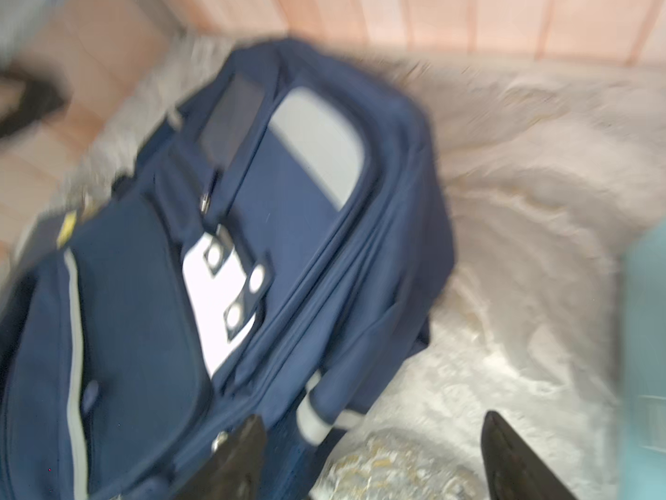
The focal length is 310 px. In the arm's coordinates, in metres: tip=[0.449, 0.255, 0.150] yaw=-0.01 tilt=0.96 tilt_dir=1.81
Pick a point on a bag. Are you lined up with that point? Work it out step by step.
Bag: at (163, 292)
Where the gripper would land if it went straight down: (433, 419)
Gap right in the image ≈ -0.203 m
Gap up in the image ≈ 0.087 m
Image right, in the arm's axes = (cos(yaw), sin(yaw)) = (cos(-0.01), sin(-0.01)) = (1.000, -0.010)
Image up, in the arm's axes = (-sin(yaw), cos(yaw)) = (0.010, 1.000)
Move = gap right × image right + gap up × image up = -0.203 × (1.000, -0.010) + 0.087 × (0.010, 1.000) = (-0.202, 0.089) m
New position = tip + move = (0.449, 0.255) + (-0.202, 0.089) = (0.247, 0.344) m
Distance to move = √((-0.202)² + 0.089²) = 0.221 m
Lined up (within 0.02 m)? 0.221 ≥ 0.02, so no
